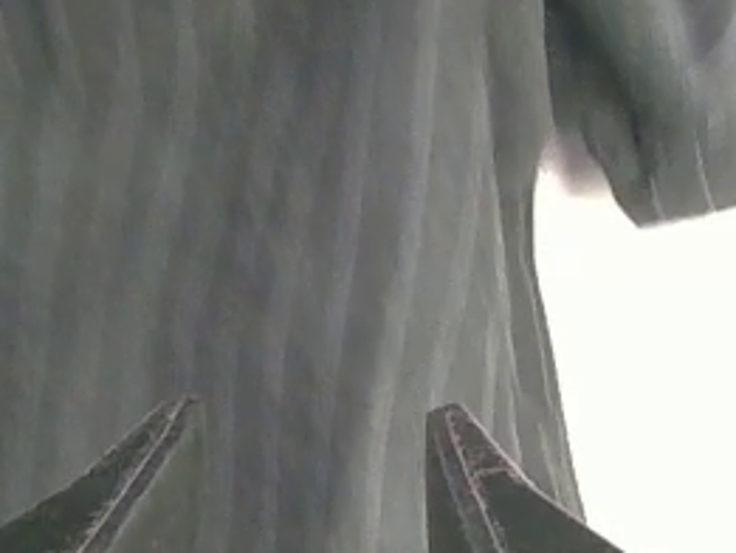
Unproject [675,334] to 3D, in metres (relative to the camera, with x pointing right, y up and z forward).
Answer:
(0.087, -0.017, 0.314)

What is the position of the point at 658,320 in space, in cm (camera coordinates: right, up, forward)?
(8.2, -1.2, 31.2)

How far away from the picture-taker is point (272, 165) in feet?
0.824

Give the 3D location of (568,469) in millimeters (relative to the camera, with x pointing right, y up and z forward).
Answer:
(52, -50, 288)

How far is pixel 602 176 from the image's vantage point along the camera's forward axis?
307 millimetres

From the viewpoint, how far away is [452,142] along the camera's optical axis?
257 millimetres

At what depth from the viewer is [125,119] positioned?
0.252 meters

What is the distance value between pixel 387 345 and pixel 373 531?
4.1 cm

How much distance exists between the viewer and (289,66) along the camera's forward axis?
25.6cm

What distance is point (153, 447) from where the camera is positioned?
125 mm

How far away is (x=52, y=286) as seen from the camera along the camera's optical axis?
24.4cm

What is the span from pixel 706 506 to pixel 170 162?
17.8 cm

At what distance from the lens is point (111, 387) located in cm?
24.2

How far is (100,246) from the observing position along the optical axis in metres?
0.246
